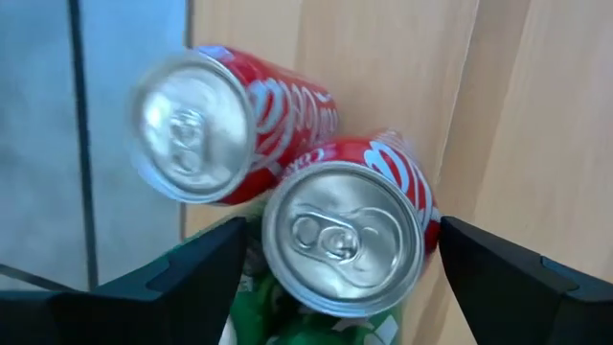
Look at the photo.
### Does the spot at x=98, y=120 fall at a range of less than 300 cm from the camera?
Yes

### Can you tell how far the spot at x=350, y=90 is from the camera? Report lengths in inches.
Roughly 8.4 in

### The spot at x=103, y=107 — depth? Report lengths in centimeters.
Roughly 145.1 cm

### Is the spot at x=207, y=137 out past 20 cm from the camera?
No

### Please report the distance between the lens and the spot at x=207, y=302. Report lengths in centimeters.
Roughly 7.7 cm

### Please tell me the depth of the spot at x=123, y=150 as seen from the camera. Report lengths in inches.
Roughly 57.8 in

